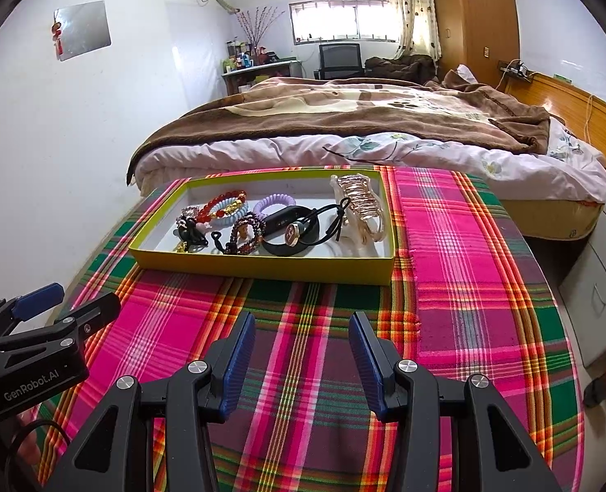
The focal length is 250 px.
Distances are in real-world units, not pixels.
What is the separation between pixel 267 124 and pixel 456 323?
784 mm

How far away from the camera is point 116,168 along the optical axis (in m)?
1.172

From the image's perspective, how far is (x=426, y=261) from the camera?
22.0 centimetres

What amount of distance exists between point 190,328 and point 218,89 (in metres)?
2.582

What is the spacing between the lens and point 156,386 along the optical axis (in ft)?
0.217

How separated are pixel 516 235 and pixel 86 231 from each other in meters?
1.644

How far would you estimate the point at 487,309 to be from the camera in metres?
0.170

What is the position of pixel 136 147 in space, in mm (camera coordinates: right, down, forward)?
(-1085, -654, 1296)

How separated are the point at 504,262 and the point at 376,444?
215 millimetres

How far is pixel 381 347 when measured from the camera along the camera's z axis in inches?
3.42

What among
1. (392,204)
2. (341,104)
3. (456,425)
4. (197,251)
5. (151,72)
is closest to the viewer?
(456,425)

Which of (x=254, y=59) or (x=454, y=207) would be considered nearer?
(x=454, y=207)

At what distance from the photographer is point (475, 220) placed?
0.255 meters

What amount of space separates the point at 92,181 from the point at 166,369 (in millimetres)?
1437

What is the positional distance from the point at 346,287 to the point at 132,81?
1848 mm

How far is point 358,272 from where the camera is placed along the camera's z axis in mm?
198

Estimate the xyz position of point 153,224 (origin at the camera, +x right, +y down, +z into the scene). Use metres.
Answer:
(-0.191, -0.029, 0.284)

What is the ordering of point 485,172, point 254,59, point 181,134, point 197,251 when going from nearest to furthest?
point 197,251 < point 485,172 < point 181,134 < point 254,59

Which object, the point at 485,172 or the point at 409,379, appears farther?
the point at 485,172

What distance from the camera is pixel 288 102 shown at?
3.037 ft

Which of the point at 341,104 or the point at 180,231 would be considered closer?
the point at 180,231

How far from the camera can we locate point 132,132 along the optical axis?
4.045 ft

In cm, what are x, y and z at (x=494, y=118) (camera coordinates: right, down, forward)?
(96.5, -65.3, 87.5)
